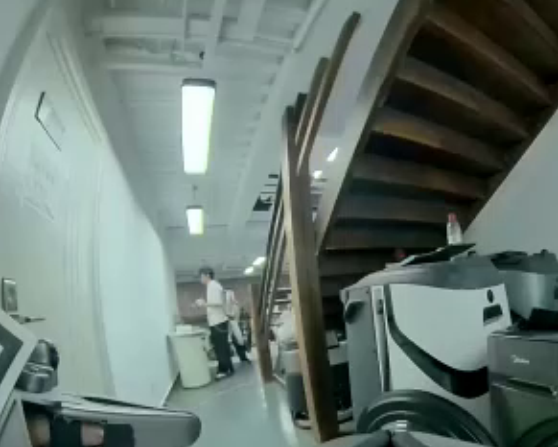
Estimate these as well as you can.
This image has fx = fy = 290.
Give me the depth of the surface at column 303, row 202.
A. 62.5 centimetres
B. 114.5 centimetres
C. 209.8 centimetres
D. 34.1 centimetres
C. 209.8 centimetres
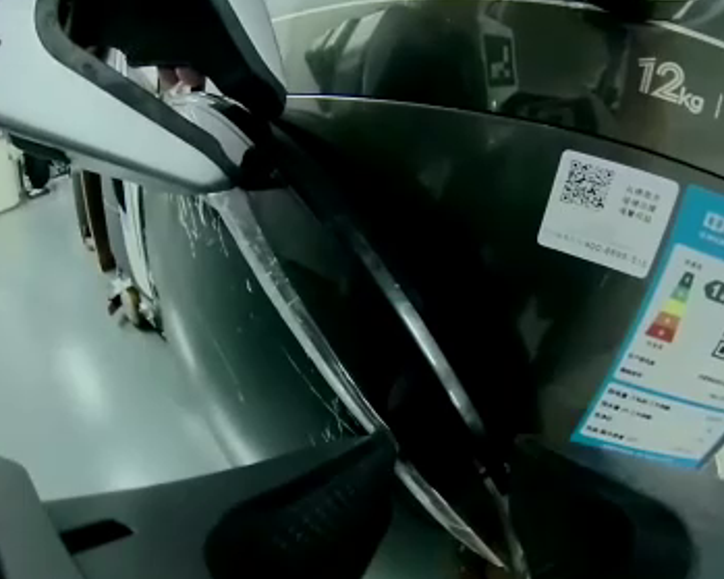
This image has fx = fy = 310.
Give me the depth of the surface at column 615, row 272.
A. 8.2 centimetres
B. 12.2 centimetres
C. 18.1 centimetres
A. 8.2 centimetres
